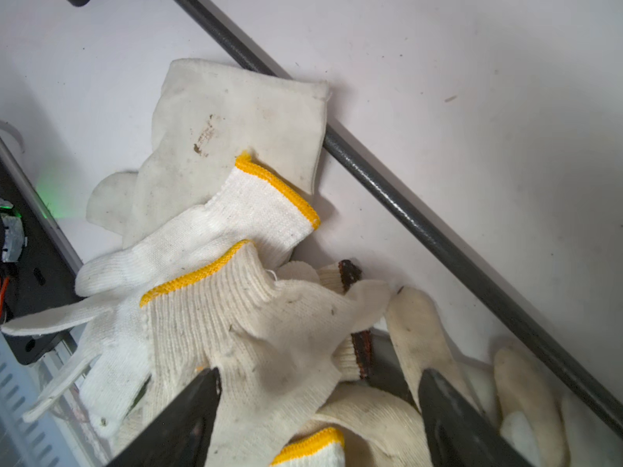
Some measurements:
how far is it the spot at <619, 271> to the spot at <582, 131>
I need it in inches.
3.2 inches

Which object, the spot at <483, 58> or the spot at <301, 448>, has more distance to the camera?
the spot at <483, 58>

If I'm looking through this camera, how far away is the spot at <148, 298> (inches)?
6.2 inches

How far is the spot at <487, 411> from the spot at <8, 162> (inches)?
16.4 inches

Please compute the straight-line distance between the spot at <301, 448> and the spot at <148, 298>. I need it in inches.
4.7 inches

